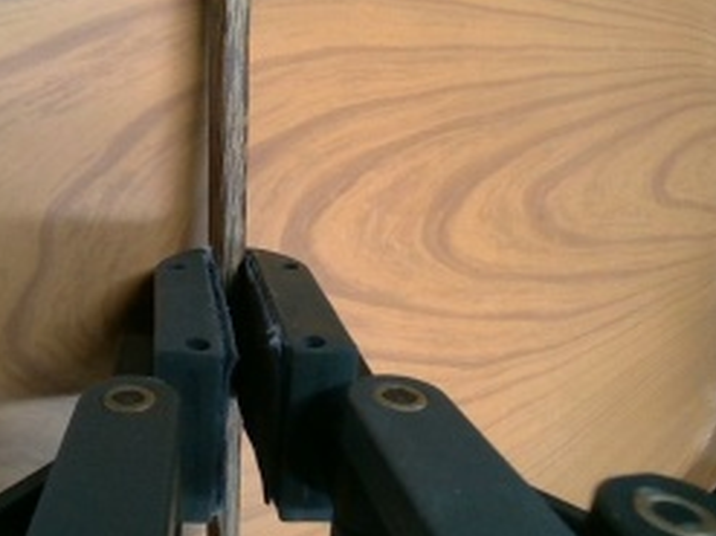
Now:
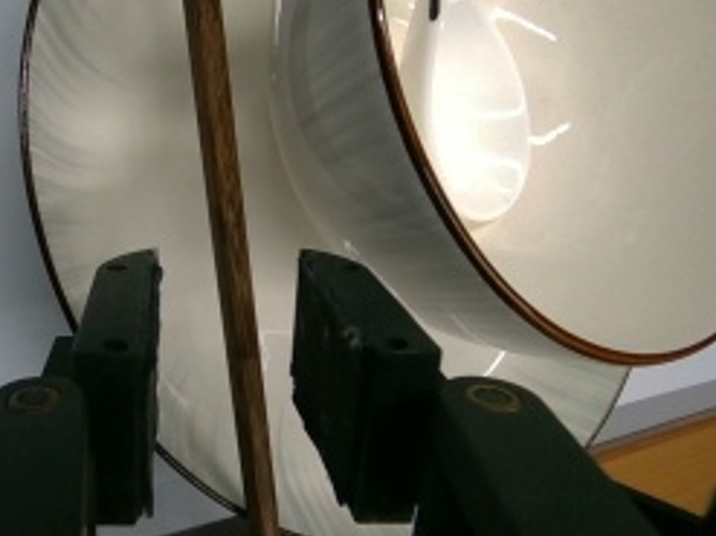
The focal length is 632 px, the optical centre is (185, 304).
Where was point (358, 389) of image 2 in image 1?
on the gripper
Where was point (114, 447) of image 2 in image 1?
on the gripper
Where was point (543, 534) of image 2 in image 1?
on the gripper
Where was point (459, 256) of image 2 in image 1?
moved
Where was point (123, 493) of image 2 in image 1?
on the gripper
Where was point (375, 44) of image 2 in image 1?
out of view
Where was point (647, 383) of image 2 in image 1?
out of view
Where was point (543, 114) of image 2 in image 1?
out of view
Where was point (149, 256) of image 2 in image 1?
on the gripper
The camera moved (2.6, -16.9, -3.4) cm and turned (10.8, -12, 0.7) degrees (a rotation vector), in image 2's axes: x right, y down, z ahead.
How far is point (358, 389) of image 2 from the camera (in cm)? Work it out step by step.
In image 1: it moves with the camera, so can't triangulate
Estimated depth ~ 7.8 cm
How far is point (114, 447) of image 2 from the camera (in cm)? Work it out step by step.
In image 1: it moves with the camera, so can't triangulate
Estimated depth ~ 7.9 cm
